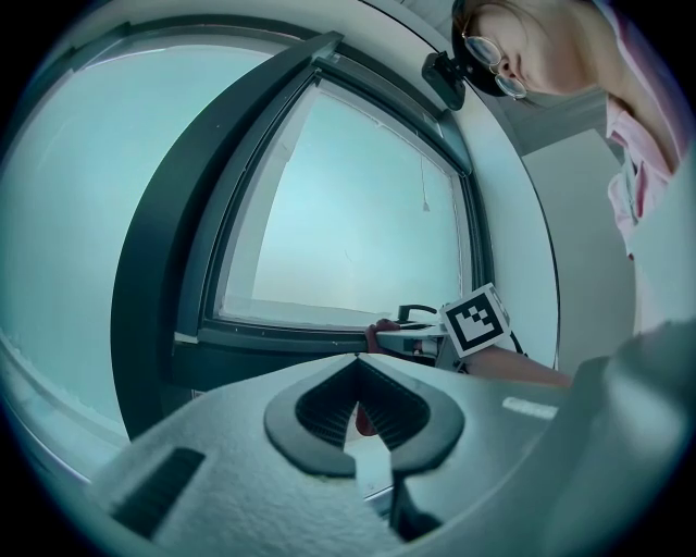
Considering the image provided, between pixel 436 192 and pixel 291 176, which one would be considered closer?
pixel 291 176

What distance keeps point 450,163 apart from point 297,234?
76.3 cm

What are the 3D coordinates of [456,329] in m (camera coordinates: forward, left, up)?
(0.166, -0.122, -0.061)

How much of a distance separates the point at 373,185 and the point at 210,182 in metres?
0.391

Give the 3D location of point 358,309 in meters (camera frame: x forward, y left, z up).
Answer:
(0.362, -0.017, -0.075)

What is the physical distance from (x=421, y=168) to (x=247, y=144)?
63.5 cm

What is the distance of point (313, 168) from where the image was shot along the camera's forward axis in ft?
1.145

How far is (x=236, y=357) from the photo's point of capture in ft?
0.603

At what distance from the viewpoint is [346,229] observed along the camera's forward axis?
0.372 meters

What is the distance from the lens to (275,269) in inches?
11.43

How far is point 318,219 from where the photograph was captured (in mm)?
342

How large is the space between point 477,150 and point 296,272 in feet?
3.647

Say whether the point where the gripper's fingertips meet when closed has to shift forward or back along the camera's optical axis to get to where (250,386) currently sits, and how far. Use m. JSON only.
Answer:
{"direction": "back", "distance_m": 0.047}

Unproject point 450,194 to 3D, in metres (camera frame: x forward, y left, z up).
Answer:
(0.675, -0.484, 0.398)

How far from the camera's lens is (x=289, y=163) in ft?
1.052

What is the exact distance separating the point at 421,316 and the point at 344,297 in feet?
0.834

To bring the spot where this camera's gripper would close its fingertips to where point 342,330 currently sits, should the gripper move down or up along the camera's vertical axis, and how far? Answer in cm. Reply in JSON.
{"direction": "down", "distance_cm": 5.1}

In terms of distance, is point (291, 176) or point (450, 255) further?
point (450, 255)

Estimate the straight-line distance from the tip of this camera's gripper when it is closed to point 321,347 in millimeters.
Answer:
141

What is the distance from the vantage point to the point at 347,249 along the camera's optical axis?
368mm

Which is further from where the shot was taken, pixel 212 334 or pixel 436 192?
pixel 436 192

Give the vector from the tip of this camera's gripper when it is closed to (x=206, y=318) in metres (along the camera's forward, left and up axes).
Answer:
(0.069, 0.206, -0.005)

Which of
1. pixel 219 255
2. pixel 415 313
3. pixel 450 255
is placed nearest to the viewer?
pixel 219 255

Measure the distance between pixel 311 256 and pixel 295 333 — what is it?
0.158 metres

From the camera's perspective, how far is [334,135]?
388 millimetres

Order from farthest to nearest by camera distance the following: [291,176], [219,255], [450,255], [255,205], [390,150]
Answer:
[450,255] > [390,150] > [291,176] > [255,205] > [219,255]

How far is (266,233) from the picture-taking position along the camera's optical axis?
289mm
